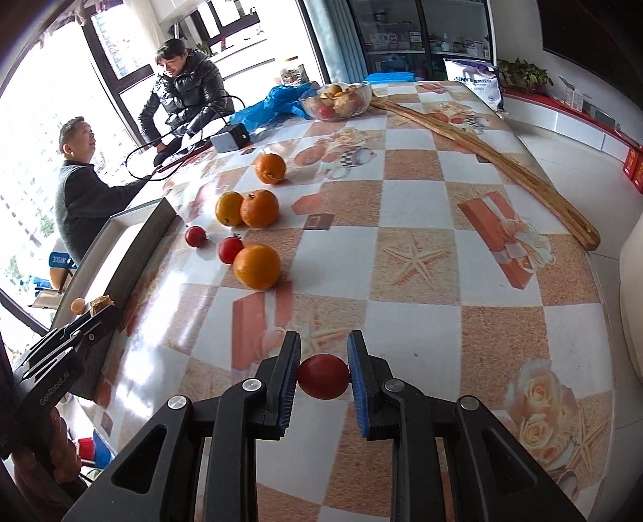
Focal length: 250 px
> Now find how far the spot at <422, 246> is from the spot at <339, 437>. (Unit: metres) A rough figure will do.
Around 0.14 meters, point to point.
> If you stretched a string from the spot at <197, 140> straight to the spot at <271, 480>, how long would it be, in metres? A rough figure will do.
The distance is about 0.72 meters.
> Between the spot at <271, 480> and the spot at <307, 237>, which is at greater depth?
The spot at <307, 237> is further away.
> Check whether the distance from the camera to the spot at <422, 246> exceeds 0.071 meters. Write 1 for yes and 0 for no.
1
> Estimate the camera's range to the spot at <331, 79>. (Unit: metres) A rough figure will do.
I'd estimate 1.16 meters.
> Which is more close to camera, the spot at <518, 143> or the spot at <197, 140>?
Looks like the spot at <518, 143>.
